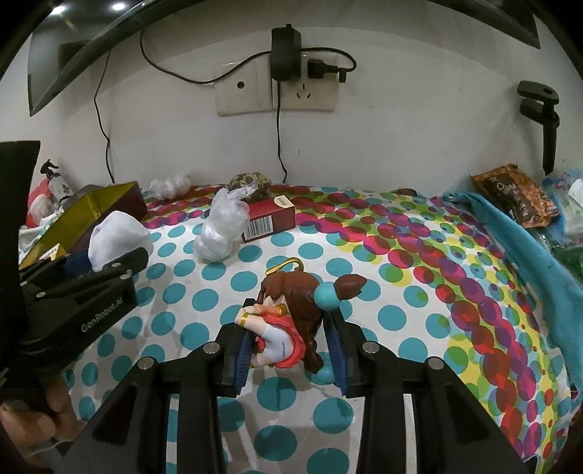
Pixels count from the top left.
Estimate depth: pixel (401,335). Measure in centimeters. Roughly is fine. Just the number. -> 15
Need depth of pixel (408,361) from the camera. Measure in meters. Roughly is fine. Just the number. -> 0.07
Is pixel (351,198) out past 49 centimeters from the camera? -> No
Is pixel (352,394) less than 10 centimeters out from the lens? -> Yes
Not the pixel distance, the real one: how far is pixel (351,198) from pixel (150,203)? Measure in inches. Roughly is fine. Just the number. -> 13
